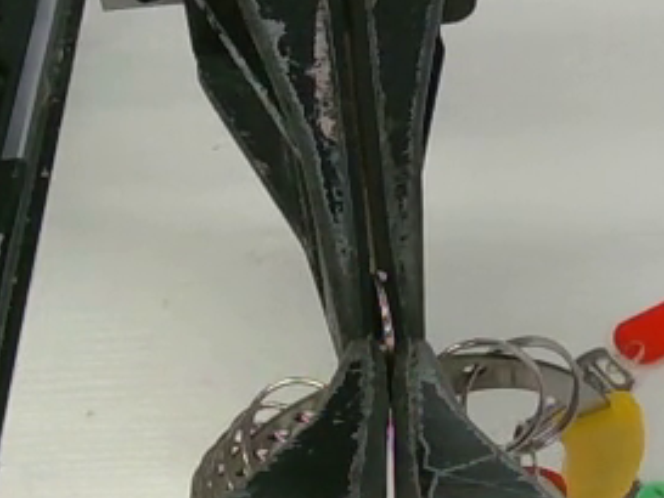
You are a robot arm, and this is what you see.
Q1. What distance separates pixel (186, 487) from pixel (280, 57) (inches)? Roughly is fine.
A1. 10 in

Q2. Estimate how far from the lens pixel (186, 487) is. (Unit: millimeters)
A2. 358 mm

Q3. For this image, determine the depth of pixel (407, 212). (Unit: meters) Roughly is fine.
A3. 0.15 m

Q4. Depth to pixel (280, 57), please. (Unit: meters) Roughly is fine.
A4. 0.14 m

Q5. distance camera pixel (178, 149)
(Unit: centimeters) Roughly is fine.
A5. 47 cm

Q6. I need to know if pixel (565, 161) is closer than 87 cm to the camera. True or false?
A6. True

